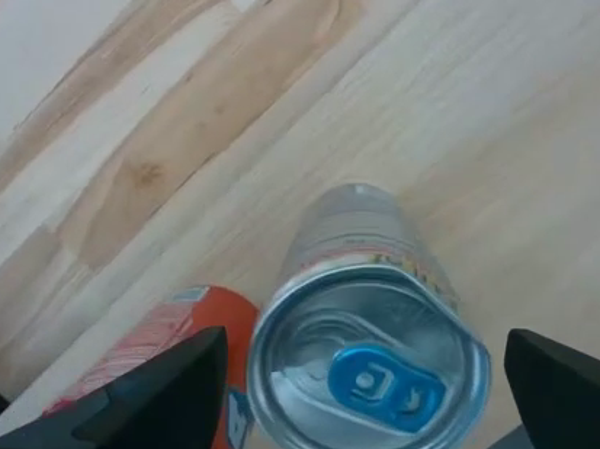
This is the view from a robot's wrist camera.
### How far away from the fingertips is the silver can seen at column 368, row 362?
1.1 cm

